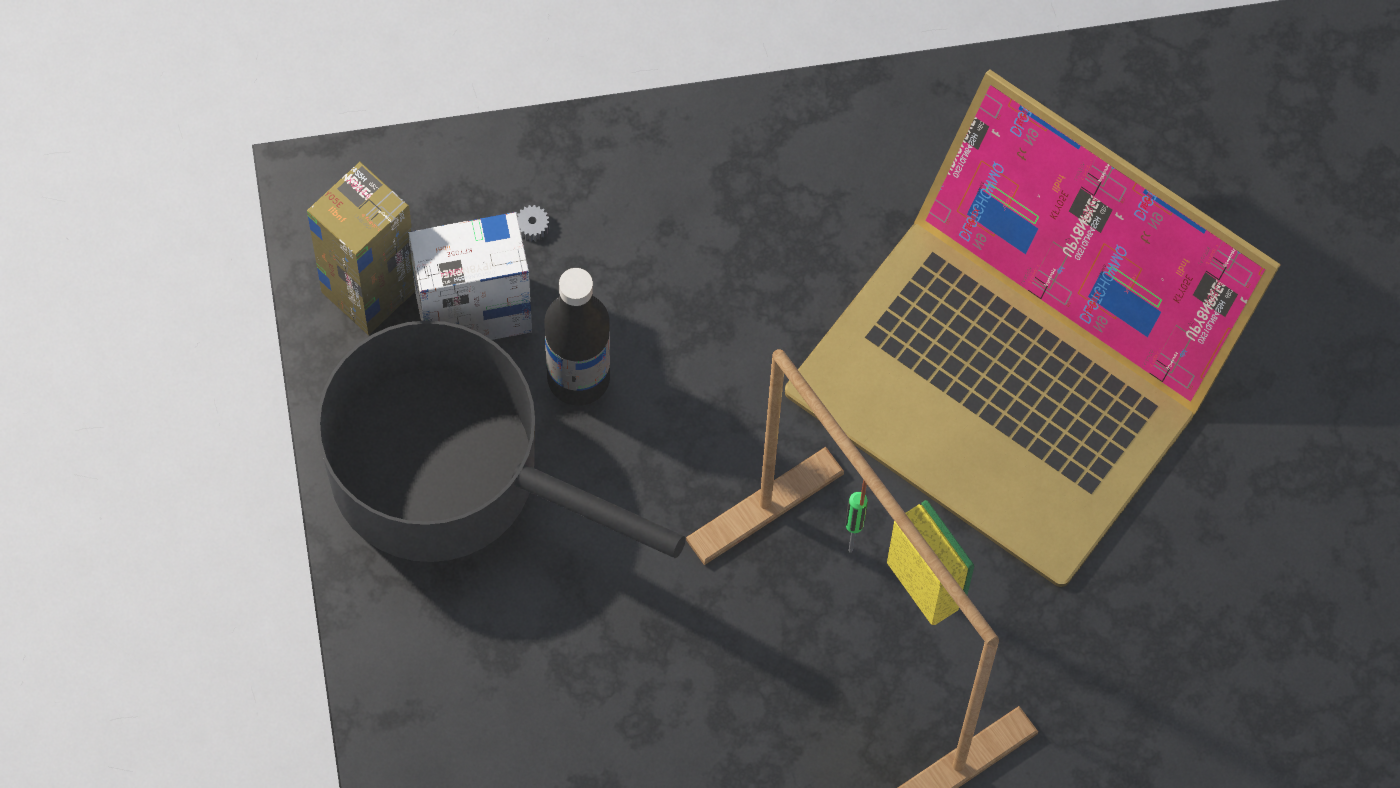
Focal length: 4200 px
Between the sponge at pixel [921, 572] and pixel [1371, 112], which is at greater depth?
pixel [1371, 112]

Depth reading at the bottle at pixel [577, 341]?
around 12.6 ft

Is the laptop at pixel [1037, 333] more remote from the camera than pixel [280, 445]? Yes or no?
no

